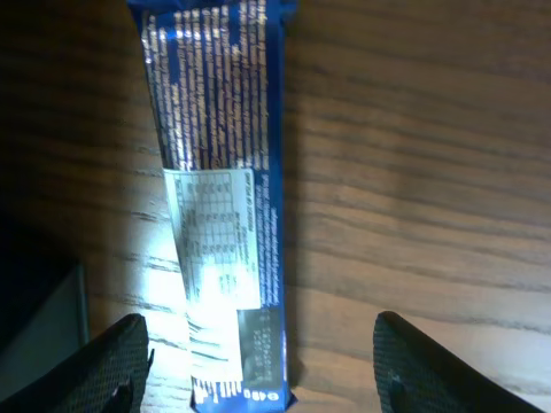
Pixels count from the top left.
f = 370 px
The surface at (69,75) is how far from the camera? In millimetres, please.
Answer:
Roughly 99 millimetres from the viewpoint.
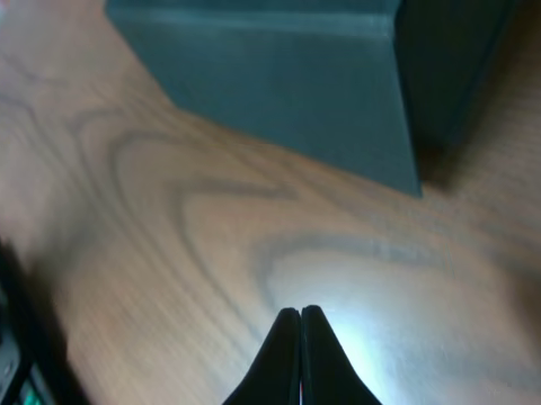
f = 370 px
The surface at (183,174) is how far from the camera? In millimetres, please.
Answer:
Roughly 271 millimetres from the viewpoint.
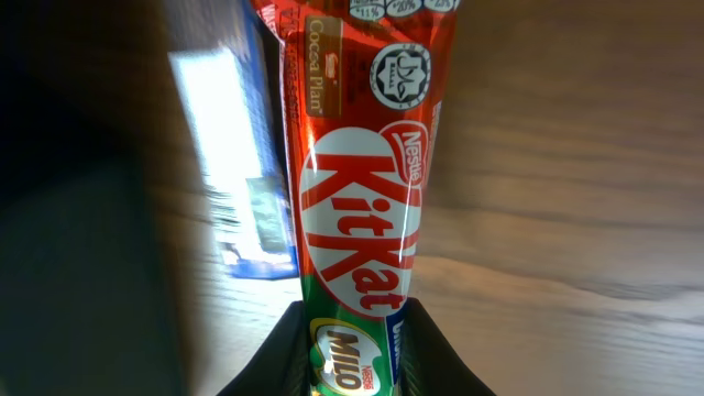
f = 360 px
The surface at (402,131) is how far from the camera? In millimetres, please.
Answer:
Roughly 68 millimetres from the viewpoint.
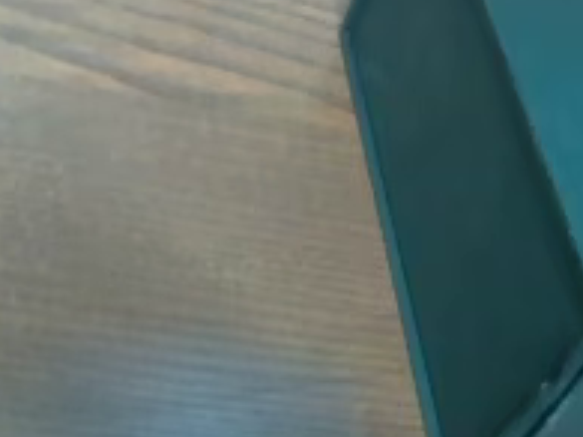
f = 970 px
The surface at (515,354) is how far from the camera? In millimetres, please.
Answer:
Roughly 217 millimetres from the viewpoint.
